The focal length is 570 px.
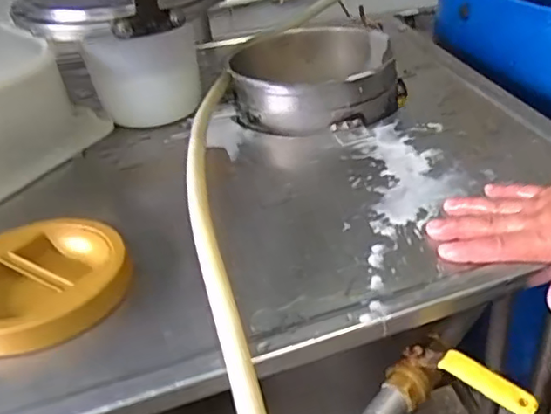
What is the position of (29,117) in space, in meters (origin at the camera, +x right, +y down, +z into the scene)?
(-0.261, -0.096, 0.672)

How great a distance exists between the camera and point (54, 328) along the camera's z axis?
0.45m

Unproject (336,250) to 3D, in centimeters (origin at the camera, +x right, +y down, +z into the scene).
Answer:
(5.6, 3.8, 50.6)

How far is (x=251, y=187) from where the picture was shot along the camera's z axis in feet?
2.03

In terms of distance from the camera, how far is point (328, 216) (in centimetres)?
55.3

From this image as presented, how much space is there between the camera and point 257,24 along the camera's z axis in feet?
3.92

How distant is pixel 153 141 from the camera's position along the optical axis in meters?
0.73

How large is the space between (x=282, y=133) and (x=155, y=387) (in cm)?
38.7

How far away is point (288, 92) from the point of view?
2.246ft

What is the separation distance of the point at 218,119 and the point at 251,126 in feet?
0.15

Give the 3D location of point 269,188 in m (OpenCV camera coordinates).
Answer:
(-0.004, -0.019, 0.618)

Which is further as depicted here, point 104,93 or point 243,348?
point 104,93

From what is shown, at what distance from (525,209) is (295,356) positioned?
9.33 inches

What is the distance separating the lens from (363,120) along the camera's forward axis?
697 mm

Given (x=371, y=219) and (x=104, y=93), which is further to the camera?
(x=104, y=93)

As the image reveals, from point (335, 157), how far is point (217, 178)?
13.2cm

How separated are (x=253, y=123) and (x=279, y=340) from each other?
0.37 m

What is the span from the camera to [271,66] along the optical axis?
2.765ft

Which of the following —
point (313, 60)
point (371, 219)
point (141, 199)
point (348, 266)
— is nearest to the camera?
point (348, 266)

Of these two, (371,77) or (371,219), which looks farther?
(371,77)

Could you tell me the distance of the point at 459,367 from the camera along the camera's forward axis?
1.430 ft

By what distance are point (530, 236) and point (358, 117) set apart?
301 millimetres

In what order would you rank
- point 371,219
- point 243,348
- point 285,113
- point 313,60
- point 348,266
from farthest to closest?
point 313,60, point 285,113, point 371,219, point 348,266, point 243,348
